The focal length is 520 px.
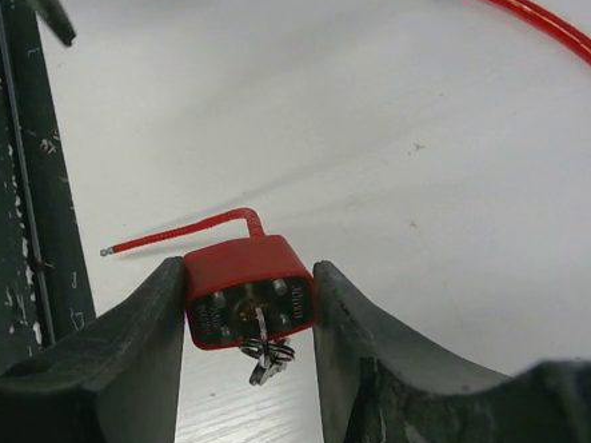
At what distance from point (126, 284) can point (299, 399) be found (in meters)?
0.149

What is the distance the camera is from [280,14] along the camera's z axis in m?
0.445

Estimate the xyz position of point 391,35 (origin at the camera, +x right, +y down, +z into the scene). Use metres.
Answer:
(0.077, -0.152, 0.428)

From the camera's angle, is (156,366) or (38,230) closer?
(156,366)

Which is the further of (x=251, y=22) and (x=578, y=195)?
(x=251, y=22)

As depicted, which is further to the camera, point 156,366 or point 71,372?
point 156,366

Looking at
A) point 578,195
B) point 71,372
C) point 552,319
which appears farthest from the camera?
point 578,195

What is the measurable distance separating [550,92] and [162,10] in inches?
12.97

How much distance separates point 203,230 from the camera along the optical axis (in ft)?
1.269

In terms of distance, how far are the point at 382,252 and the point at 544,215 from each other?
0.113 meters

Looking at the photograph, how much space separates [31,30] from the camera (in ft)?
1.556

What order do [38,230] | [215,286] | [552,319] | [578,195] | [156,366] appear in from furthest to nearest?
[38,230]
[578,195]
[552,319]
[215,286]
[156,366]

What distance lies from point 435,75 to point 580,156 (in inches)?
4.67

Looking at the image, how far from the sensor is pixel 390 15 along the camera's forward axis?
43.4 cm

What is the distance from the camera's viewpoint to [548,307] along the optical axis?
0.350 meters

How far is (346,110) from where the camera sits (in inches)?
16.12

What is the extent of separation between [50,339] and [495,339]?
12.38 inches

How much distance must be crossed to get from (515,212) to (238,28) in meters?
0.267

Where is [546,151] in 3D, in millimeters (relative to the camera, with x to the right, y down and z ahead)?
(178, -50, 385)

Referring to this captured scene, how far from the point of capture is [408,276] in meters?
0.364

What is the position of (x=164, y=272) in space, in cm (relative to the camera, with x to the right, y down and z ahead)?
(-3.3, 1.3, 13.0)

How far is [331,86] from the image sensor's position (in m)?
0.417

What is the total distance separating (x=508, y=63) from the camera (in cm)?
41.1
